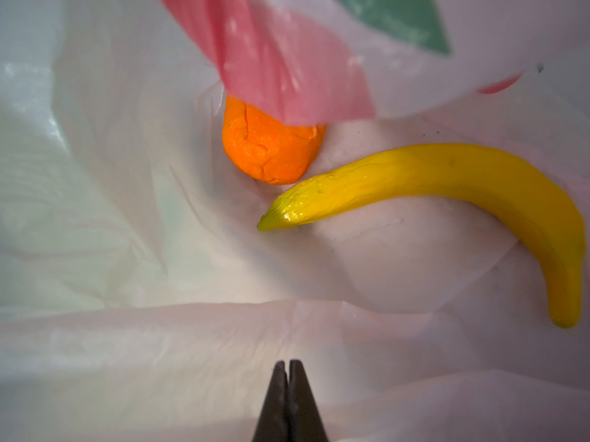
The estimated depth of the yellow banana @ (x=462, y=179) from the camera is 156 mm.
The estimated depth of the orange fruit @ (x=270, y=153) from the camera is 156 mm.
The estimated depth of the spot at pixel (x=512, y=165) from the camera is 152 mm.
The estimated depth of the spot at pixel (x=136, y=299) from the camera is 178 mm.
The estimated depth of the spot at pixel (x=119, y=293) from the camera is 180 mm.
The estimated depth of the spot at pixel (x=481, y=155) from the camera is 154 mm.
